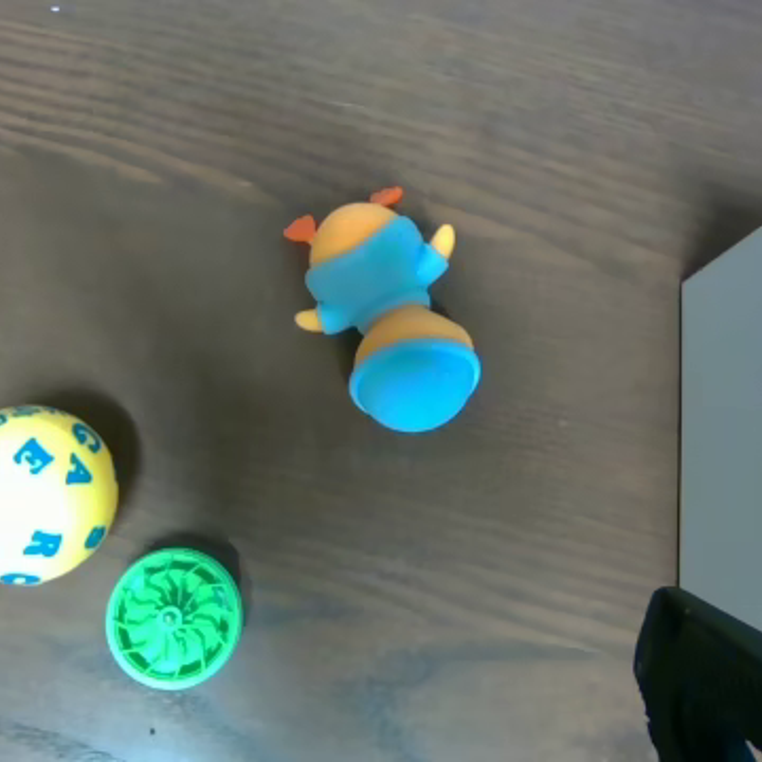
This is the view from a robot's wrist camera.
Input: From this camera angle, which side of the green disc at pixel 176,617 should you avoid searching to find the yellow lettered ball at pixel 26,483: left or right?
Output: Right.
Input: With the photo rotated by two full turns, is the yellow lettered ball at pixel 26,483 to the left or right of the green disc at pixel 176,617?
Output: Left.
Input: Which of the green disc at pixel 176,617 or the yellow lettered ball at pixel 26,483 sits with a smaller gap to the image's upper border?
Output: The yellow lettered ball.
